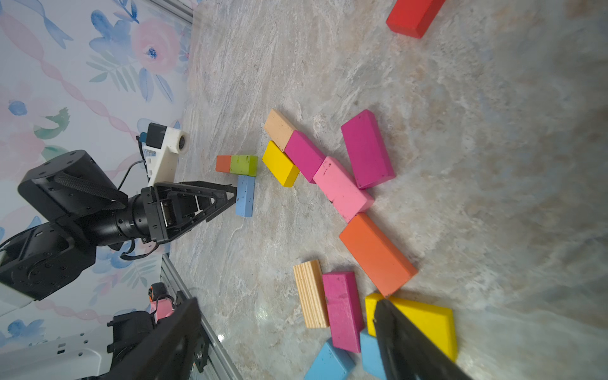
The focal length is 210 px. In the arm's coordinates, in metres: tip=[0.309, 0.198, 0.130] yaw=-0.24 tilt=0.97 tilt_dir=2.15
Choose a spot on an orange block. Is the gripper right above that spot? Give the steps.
Orange block: pixel (383, 262)
Where the gripper would land: (389, 273)
Gap right in the picture: about -0.005 m
Gap up in the picture: about 0.008 m
Picture right, in the arm's axes = (cos(yaw), sin(yaw)) = (cos(-0.24), sin(-0.24)) = (0.971, -0.238)
Picture up, in the arm's axes = (-sin(yaw), cos(yaw)) = (0.238, 0.971)
Move = gap right * picture right + gap up * picture up = -0.005 * (0.971, -0.238) + 0.008 * (0.238, 0.971) = (-0.003, 0.009) m
New position = tip + move = (0.309, 0.198) + (-0.003, 0.009) = (0.306, 0.207) m
Length of the move = sqrt((-0.003)^2 + 0.009^2) = 0.009 m
Lined up (within 0.02 m)? 0.009 < 0.02, so yes
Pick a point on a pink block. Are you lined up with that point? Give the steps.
Pink block: pixel (372, 168)
Where the gripper would land: (389, 273)
Gap right in the picture: about -0.009 m
Gap up in the picture: about 0.080 m
Picture right, in the arm's axes = (cos(yaw), sin(yaw)) = (cos(-0.24), sin(-0.24)) = (0.971, -0.238)
Picture up, in the arm's axes = (-sin(yaw), cos(yaw)) = (0.238, 0.971)
Move = gap right * picture right + gap up * picture up = -0.009 * (0.971, -0.238) + 0.080 * (0.238, 0.971) = (0.010, 0.080) m
New position = tip + move = (0.309, 0.198) + (0.010, 0.080) = (0.319, 0.278) m
Length of the move = sqrt(0.010^2 + 0.080^2) = 0.081 m
Lined up (within 0.02 m)? 0.081 >= 0.02, so no
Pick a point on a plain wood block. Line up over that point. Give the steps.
Plain wood block: pixel (309, 276)
Where the gripper would land: (389, 273)
Gap right in the picture: about -0.086 m
Gap up in the picture: about -0.017 m
Picture right, in the arm's axes = (cos(yaw), sin(yaw)) = (cos(-0.24), sin(-0.24)) = (0.971, -0.238)
Picture up, in the arm's axes = (-sin(yaw), cos(yaw)) = (0.238, 0.971)
Move = gap right * picture right + gap up * picture up = -0.086 * (0.971, -0.238) + (-0.017) * (0.238, 0.971) = (-0.088, 0.004) m
New position = tip + move = (0.309, 0.198) + (-0.088, 0.004) = (0.221, 0.202) m
Length of the move = sqrt((-0.088)^2 + 0.004^2) = 0.088 m
Lined up to begin with (within 0.02 m)? 0.088 >= 0.02, so no
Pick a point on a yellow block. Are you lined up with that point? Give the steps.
Yellow block: pixel (275, 159)
Where the gripper would land: (389, 273)
Gap right in the picture: about -0.142 m
Gap up in the picture: about 0.113 m
Picture right, in the arm's axes = (cos(yaw), sin(yaw)) = (cos(-0.24), sin(-0.24)) = (0.971, -0.238)
Picture up, in the arm's axes = (-sin(yaw), cos(yaw)) = (0.238, 0.971)
Move = gap right * picture right + gap up * picture up = -0.142 * (0.971, -0.238) + 0.113 * (0.238, 0.971) = (-0.111, 0.144) m
New position = tip + move = (0.309, 0.198) + (-0.111, 0.144) = (0.198, 0.342) m
Length of the move = sqrt((-0.111)^2 + 0.144^2) = 0.182 m
Lined up (within 0.02 m)? 0.182 >= 0.02, so no
